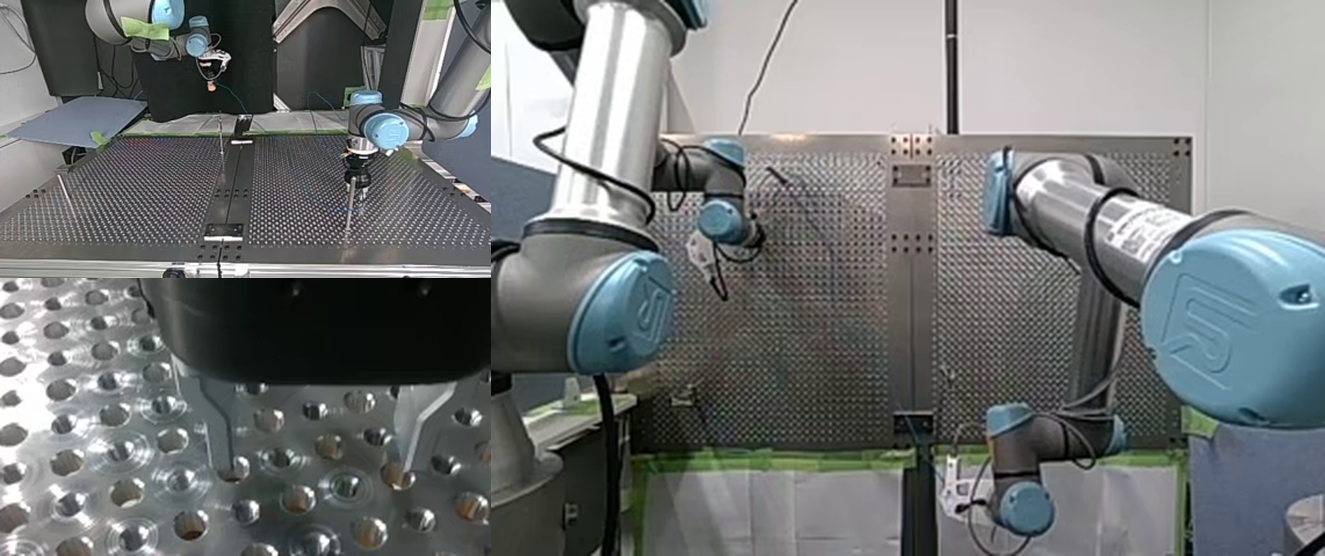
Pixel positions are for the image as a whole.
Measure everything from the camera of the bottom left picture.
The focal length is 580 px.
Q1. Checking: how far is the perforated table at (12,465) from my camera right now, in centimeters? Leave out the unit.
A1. 16

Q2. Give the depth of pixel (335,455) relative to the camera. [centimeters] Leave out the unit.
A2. 16

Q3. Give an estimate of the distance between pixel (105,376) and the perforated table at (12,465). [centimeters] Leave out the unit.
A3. 4

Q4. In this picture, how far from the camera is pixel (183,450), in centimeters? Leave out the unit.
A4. 16

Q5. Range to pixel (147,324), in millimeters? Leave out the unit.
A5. 198

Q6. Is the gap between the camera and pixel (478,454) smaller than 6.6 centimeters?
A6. No

